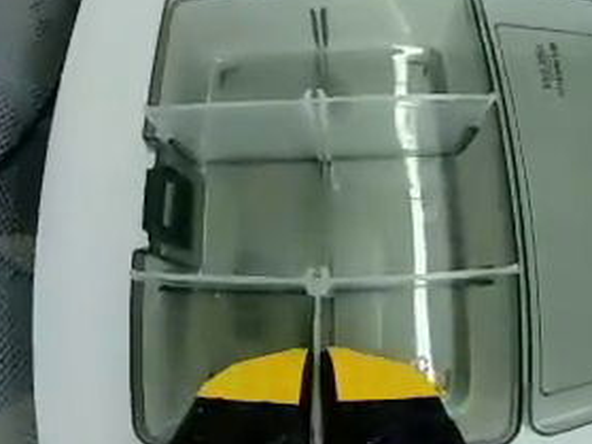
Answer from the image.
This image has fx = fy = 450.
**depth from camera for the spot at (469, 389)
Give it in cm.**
about 15.6 cm

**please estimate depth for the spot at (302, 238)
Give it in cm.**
about 17.5 cm

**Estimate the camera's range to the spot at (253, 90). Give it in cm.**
about 18.9 cm

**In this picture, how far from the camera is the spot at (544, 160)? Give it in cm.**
about 14.7 cm

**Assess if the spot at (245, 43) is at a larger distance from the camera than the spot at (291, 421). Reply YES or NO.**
YES

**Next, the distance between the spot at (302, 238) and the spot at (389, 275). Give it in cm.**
about 3.6 cm

